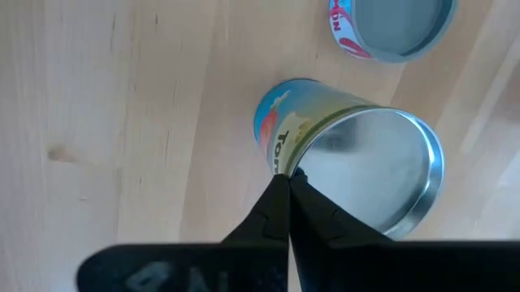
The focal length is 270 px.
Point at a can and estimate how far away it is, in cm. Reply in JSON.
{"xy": [363, 148], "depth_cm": 12.2}
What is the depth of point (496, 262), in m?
0.034
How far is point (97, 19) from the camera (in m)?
0.155
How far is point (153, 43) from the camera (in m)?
0.163
